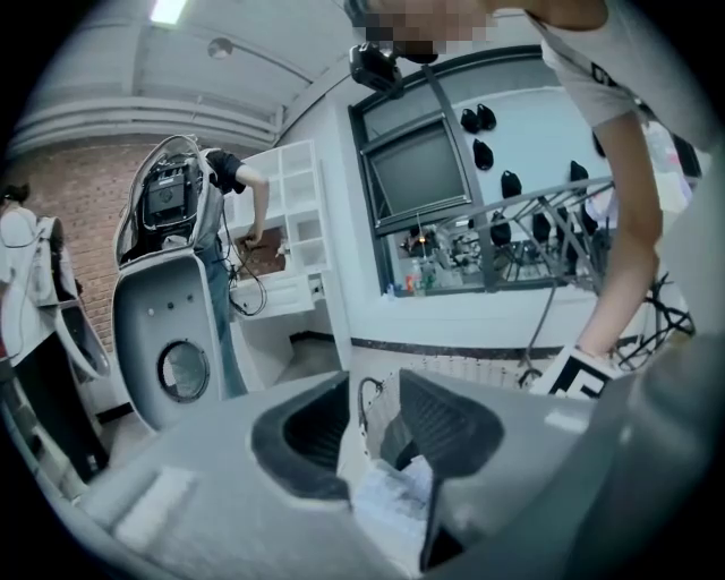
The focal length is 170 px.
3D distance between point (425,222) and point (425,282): 0.47 m
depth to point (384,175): 1.32 m
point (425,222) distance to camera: 1.25 m
